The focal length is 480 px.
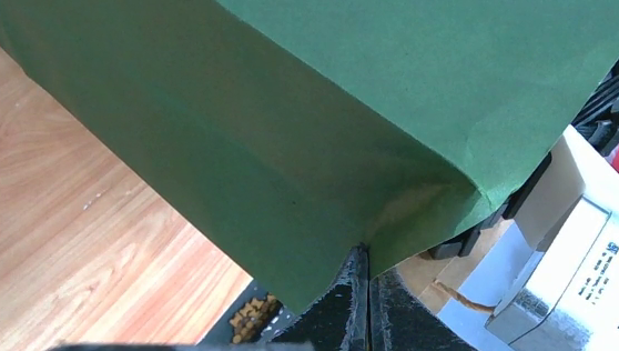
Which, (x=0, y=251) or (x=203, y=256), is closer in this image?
(x=0, y=251)

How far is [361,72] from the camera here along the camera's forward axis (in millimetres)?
108

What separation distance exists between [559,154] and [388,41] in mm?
71

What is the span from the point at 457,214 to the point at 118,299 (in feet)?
0.87

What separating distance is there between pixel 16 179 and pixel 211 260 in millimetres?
125

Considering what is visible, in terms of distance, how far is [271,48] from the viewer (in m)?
0.12

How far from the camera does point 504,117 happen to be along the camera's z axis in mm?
102

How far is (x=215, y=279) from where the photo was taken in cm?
34.8

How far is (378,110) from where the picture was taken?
0.345 feet

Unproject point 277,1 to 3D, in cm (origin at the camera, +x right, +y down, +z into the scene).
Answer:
(-0.7, -4.0, 11.5)

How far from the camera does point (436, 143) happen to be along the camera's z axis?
0.331ft

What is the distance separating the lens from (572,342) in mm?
124

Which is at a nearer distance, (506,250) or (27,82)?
(27,82)

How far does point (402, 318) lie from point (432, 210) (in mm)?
30

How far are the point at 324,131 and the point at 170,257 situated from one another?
0.24 meters

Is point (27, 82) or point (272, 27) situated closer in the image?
point (272, 27)

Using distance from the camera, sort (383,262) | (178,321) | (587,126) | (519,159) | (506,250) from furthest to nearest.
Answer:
(506,250) → (178,321) → (587,126) → (383,262) → (519,159)

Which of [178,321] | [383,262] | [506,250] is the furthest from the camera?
[506,250]

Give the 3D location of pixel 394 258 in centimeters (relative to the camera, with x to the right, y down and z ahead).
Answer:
(2.2, 2.1, 11.9)

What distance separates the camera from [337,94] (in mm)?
110

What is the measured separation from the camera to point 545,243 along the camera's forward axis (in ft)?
0.46

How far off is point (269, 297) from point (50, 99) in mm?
208

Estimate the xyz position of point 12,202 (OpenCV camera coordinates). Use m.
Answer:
(-0.159, 0.015, 0.280)
